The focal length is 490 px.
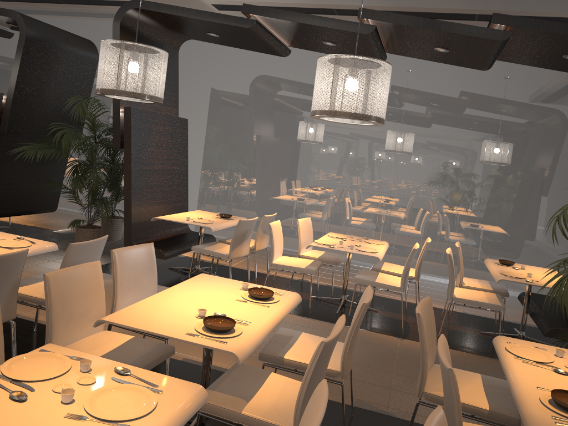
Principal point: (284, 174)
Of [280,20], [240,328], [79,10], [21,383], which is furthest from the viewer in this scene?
[79,10]

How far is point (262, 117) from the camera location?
27.4 feet

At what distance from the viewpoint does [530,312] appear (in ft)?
16.8

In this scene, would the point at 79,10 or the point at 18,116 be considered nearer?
the point at 18,116

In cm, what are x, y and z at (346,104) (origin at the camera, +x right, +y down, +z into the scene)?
(49, -55, 384)

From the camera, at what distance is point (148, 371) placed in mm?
1952

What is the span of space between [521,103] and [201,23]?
15.7ft

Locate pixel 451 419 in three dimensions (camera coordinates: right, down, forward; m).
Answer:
(0.69, 1.01, 2.02)

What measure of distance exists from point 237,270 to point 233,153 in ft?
8.27

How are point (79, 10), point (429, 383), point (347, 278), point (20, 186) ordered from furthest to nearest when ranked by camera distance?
1. point (79, 10)
2. point (20, 186)
3. point (347, 278)
4. point (429, 383)

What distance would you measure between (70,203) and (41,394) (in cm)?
844

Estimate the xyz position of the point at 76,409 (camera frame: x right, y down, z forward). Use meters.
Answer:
(-0.69, 0.78, 1.63)

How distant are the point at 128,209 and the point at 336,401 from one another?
334 cm

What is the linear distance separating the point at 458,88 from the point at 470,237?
7.43 ft

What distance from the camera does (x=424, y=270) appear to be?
762cm

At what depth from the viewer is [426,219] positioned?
7.60m

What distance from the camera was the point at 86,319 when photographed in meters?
2.82

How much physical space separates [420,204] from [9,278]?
600 cm

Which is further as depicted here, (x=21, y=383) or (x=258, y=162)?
(x=258, y=162)

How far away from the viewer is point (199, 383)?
3396 mm

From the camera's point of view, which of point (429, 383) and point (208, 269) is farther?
point (208, 269)

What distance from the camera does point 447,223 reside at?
24.7ft

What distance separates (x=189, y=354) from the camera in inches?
151
